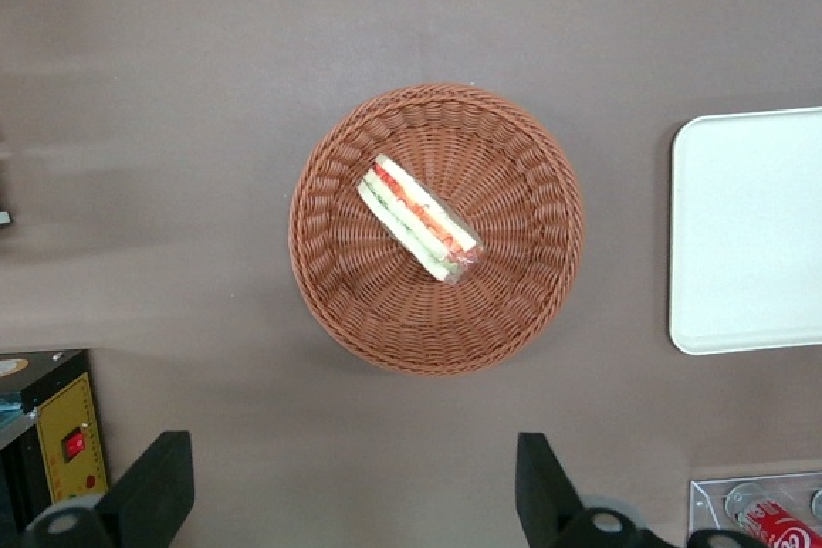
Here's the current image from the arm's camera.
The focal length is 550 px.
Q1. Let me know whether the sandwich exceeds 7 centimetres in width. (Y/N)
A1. N

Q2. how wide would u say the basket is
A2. About 29.2 centimetres

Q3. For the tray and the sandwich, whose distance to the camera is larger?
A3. The tray

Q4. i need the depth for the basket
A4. About 58.5 centimetres

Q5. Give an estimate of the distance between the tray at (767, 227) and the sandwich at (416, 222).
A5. About 40.7 centimetres

